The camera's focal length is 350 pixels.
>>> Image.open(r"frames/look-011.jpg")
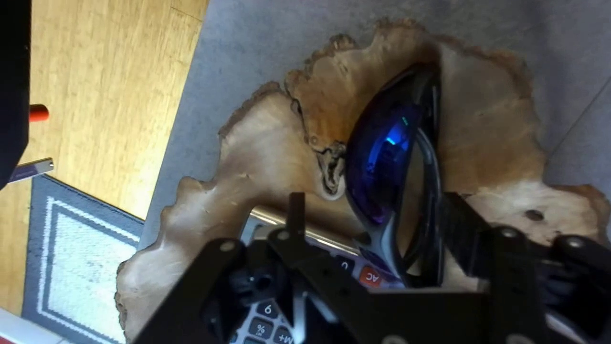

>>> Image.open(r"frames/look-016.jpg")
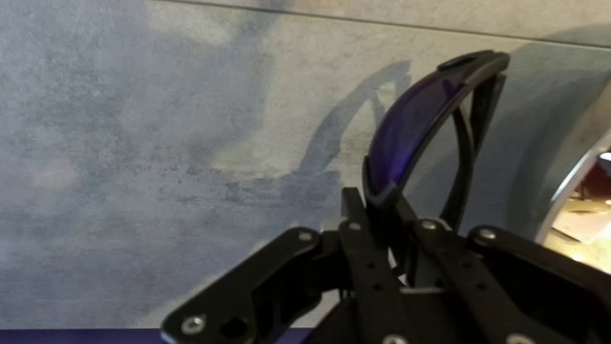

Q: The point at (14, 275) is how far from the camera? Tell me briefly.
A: It's roughly 24.3 cm from the lens.
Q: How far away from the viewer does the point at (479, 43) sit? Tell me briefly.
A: Estimated at 19.4 cm.
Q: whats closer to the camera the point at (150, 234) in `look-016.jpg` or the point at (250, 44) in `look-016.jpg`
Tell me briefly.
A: The point at (250, 44) in `look-016.jpg` is nearer.
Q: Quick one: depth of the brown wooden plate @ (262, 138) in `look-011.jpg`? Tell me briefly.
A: That's 19.3 cm.
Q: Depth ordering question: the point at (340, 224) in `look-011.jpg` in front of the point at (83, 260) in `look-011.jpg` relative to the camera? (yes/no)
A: yes
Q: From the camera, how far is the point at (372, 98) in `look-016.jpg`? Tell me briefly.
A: Depth: 20.5 cm.
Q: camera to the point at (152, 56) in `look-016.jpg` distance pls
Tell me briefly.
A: Looks like 18.5 cm.
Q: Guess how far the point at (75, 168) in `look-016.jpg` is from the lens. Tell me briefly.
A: Its depth is about 21.1 cm.
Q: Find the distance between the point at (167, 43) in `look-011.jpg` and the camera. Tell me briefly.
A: Depth: 107.2 cm.
